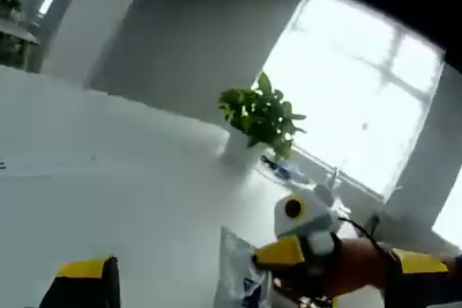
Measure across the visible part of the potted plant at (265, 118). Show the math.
Real span ≈ 30.1 cm
Endpoints: (229, 122), (304, 115)
Apparent span = √((304 − 229)² + (122 − 115)²) = 75 px
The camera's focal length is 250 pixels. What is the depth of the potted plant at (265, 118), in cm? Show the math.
Depth = focal length × real span / apparent span = 250 × 30.1 / 75 = 100.3 cm
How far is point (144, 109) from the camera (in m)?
1.079
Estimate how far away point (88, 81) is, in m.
2.257
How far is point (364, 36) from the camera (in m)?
2.218
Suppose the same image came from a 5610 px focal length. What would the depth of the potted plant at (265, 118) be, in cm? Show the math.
Depth = focal length × real span / apparent span = 5610 × 30.1 / 75 = 2251.5 cm
